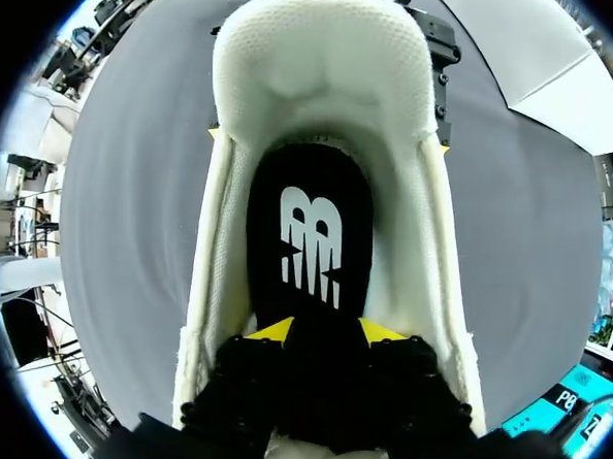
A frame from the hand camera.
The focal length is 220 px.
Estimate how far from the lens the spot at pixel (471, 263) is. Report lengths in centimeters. 12.3 cm.
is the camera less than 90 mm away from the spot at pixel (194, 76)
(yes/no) No.
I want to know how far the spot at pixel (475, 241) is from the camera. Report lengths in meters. 0.123 m.
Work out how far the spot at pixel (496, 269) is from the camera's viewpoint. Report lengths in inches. 4.7 in.
